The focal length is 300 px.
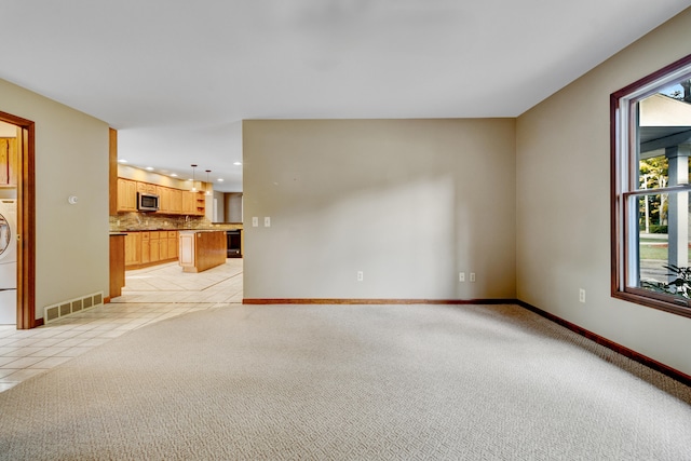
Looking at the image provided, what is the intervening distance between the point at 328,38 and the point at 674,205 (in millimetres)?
2754

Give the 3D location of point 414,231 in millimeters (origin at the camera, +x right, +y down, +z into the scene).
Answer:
(876, 14, 3836)

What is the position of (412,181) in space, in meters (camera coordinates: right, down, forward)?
(0.86, -0.62, 3.84)

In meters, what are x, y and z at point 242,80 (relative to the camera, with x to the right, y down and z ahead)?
(-0.96, -1.40, 2.81)

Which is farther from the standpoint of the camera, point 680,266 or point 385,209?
point 385,209

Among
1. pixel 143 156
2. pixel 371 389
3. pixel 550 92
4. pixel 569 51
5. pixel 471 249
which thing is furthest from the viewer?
pixel 143 156

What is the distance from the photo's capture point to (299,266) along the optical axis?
388cm

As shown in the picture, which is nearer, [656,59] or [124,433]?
[124,433]

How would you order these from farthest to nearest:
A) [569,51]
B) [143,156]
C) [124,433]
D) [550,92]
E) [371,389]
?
1. [143,156]
2. [550,92]
3. [569,51]
4. [371,389]
5. [124,433]

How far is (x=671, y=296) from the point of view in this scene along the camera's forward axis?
6.82 ft

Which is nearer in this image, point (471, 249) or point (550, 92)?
point (550, 92)

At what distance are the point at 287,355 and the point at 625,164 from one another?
10.2ft

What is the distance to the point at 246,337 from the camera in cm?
276

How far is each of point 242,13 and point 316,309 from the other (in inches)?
116

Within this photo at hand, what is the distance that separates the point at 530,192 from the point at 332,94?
256cm

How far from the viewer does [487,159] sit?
3.83 meters

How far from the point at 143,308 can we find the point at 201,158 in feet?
10.8

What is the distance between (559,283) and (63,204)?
5452 mm

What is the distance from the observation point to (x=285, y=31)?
2115 millimetres

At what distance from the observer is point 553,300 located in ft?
10.4

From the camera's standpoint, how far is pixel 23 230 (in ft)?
9.86

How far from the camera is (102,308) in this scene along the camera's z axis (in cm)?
378

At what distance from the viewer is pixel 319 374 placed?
6.81ft
